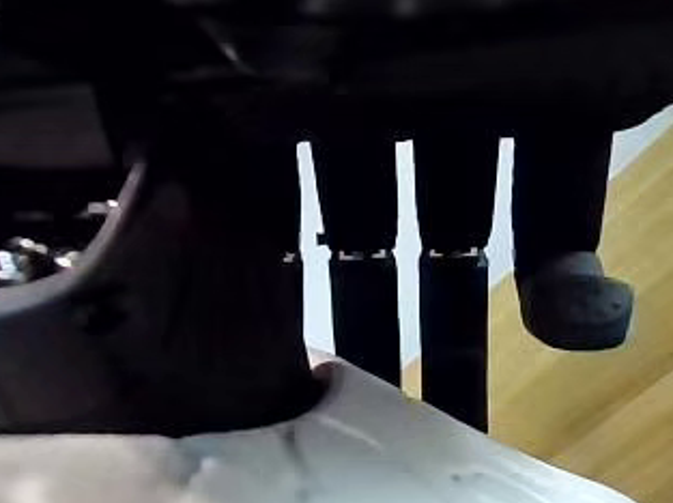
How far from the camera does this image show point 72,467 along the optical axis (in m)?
0.06

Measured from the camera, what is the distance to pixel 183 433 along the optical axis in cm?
7.1

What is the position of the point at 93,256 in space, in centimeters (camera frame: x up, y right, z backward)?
(-0.1, -2.0, -5.6)

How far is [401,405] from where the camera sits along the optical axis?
8.6 centimetres

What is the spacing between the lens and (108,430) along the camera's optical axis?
0.07 metres

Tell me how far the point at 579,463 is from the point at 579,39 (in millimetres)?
184

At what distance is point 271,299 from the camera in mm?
71

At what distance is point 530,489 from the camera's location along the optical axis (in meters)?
0.08

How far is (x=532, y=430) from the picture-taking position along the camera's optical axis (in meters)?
0.21

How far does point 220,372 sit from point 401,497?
0.084 feet

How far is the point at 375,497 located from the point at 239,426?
0.02 m

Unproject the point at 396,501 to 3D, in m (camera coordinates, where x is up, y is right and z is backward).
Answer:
(-0.029, 0.007, -0.072)

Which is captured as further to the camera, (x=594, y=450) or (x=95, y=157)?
(x=594, y=450)

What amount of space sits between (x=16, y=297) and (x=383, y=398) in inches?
1.85

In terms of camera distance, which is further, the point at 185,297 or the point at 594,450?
the point at 594,450

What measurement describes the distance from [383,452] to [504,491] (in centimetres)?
1.7

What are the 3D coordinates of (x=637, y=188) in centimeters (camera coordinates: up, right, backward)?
(1.9, 9.3, -19.6)

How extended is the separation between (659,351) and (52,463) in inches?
7.46

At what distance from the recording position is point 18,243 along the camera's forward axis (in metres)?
0.06

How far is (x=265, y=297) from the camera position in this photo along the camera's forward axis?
71mm
